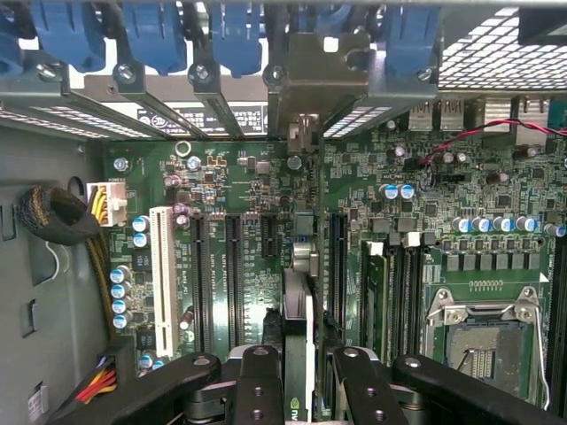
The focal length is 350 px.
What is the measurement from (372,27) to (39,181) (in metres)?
0.152

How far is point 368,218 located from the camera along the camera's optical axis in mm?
210

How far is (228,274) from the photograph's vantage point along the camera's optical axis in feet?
0.688

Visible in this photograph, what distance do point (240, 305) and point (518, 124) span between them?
0.600 feet

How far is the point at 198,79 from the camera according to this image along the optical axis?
0.309 ft

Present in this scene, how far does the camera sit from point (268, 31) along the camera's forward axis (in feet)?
0.294

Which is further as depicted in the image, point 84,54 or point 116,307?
point 116,307

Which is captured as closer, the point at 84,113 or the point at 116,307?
the point at 84,113

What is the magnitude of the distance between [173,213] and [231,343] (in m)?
0.087

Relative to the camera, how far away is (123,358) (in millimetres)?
196

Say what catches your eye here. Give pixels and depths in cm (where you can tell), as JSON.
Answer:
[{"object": "green motherboard", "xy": [248, 186], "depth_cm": 20.6}, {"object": "CPU socket", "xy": [483, 341], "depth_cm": 22.0}, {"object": "gpu", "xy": [299, 292]}]

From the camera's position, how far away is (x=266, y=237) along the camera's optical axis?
207 mm

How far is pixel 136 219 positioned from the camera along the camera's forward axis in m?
0.199

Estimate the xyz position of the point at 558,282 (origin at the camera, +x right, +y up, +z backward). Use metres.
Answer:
(0.175, -0.042, -0.219)

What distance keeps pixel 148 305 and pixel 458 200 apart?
0.652 feet

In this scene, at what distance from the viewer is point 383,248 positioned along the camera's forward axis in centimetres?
19.5

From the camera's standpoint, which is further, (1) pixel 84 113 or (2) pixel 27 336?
(2) pixel 27 336

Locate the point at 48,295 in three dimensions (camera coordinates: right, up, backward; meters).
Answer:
(-0.110, -0.037, -0.161)
